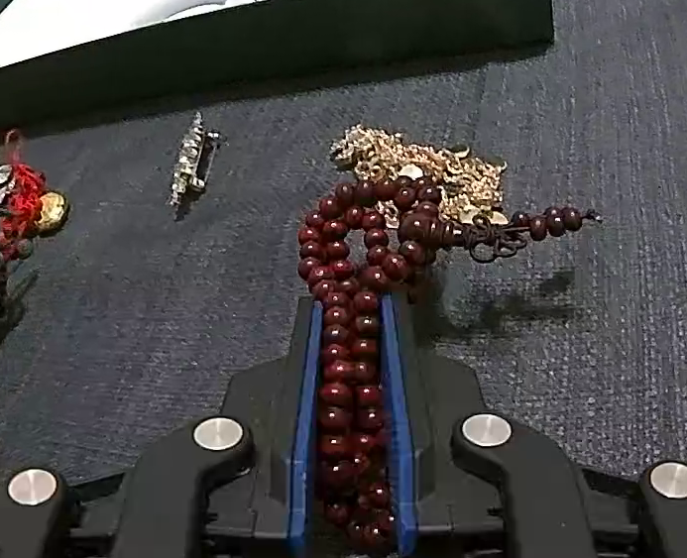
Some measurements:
Q1. The surface at (156, 399) is how far from the camera (inches)?
A1. about 6.1 inches

Q2. The surface at (7, 112) and the surface at (117, 315): which of them is farther from the lens?
A2. the surface at (7, 112)

Q3. How much is the distance from the surface at (70, 128) to the surface at (149, 71) (inches)?
A3. about 2.1 inches

Q4. Which sits in front relative to the camera, the surface at (439, 29) or the surface at (70, 128)?
A4. the surface at (439, 29)

